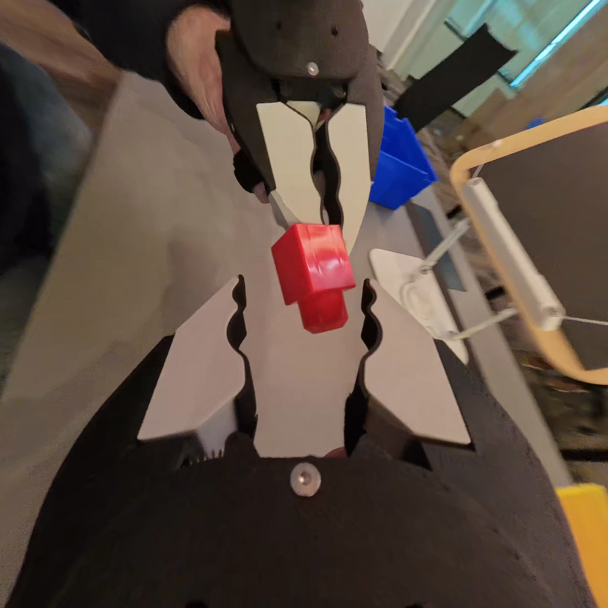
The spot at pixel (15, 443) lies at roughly 171 mm from the camera.
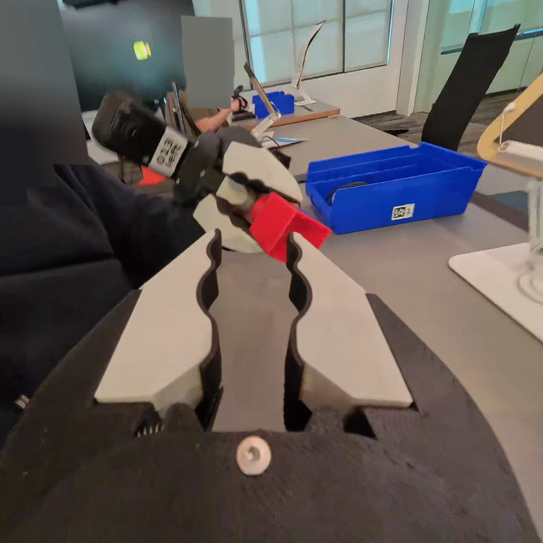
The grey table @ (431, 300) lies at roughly 411 mm from the camera.
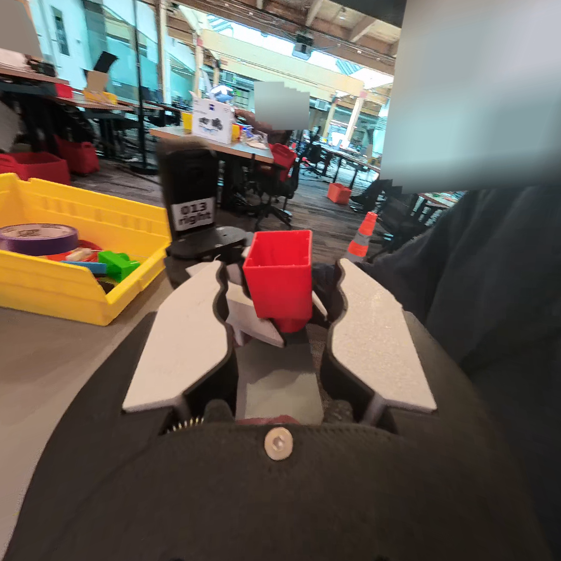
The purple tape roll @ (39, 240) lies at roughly 347 mm from the camera.
